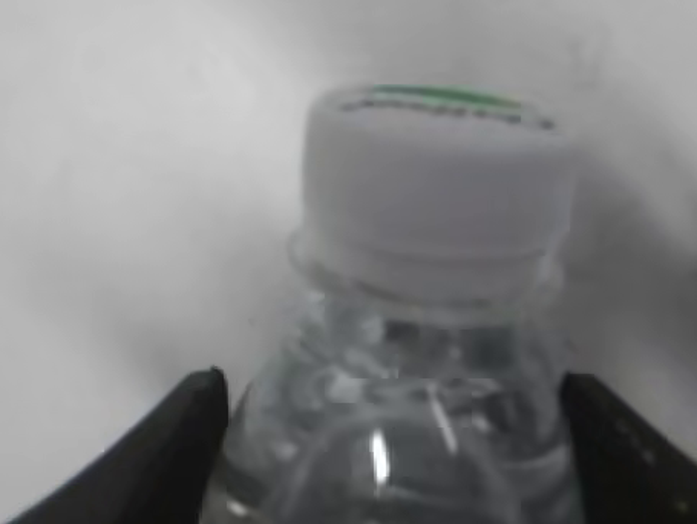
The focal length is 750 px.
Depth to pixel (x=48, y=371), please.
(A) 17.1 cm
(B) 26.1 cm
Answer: A
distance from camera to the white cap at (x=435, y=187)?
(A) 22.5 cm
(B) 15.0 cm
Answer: B
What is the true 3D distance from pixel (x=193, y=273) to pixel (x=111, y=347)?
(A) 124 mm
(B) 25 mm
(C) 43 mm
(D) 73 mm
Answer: B
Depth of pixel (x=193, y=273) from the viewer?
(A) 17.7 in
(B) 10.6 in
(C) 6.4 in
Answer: C
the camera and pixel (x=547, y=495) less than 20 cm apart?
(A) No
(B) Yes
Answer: B
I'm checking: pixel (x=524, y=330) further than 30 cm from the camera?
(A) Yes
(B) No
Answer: B
